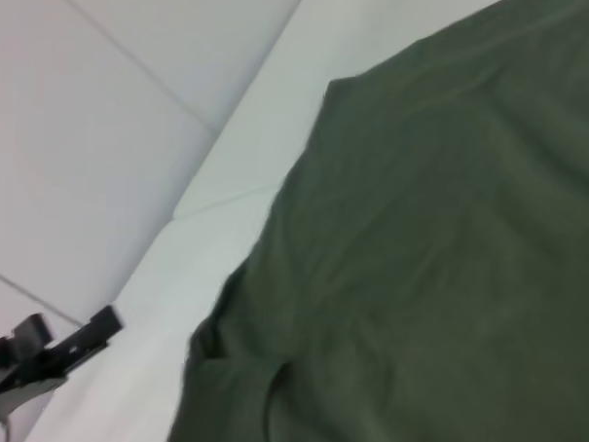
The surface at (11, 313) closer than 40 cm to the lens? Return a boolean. false
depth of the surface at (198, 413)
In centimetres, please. 44.3
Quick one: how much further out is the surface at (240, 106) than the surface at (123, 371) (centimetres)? 32.9
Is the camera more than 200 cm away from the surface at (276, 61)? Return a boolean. false
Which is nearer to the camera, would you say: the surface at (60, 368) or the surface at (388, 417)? surface at (388, 417)
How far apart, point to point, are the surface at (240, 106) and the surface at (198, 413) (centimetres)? 66.5
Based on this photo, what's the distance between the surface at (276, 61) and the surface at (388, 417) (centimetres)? 79.3
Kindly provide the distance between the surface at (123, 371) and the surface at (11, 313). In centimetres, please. 23.3
